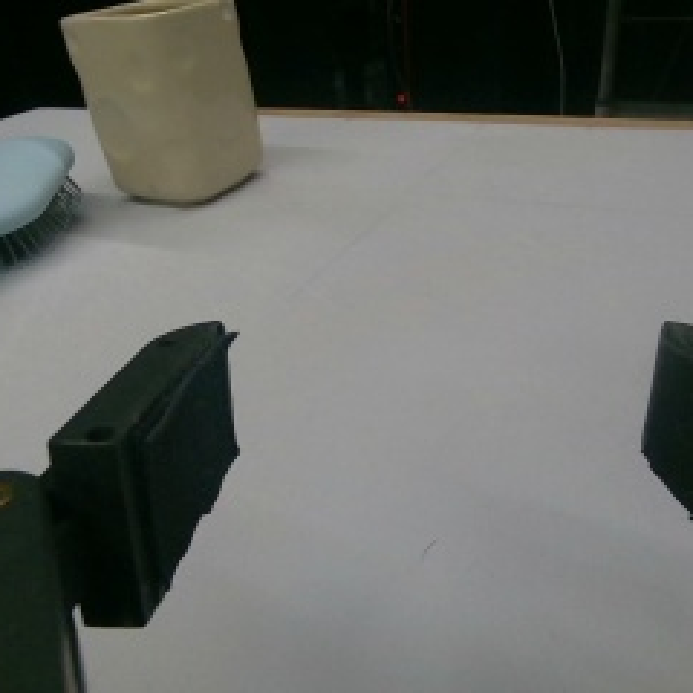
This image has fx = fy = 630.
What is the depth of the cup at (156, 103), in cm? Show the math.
Real span: about 9.5 cm
Edge pixels: (91, 118), (250, 84)
Span in pixels = sqrt((250 - 91)^2 + (118 - 84)^2) = 163 px
Depth = focal length * real span / span in pixels = 630 * 9.5 / 163 = 36.7 cm
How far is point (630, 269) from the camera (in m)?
0.275
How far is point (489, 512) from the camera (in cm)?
17.0
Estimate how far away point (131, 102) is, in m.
0.352
